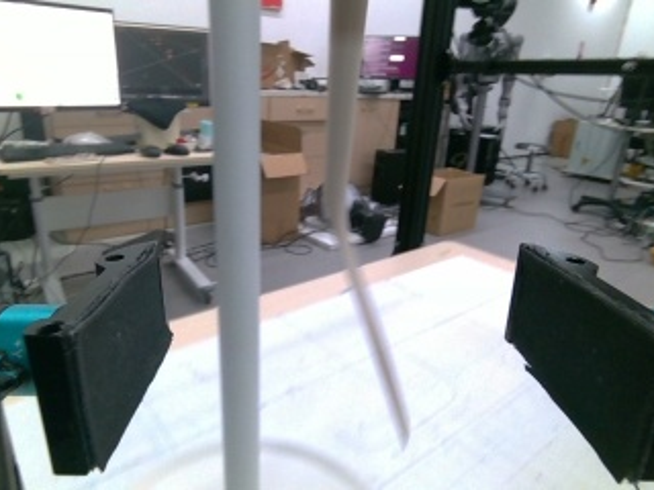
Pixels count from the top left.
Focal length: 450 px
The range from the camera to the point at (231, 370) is 0.20 metres.
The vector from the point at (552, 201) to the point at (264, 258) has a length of 2.81 metres.
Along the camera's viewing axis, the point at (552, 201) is 3.97 metres out.
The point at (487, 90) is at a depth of 3.76 metres.
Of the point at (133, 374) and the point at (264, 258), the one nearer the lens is the point at (133, 374).
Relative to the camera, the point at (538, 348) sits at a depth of 0.09 metres.
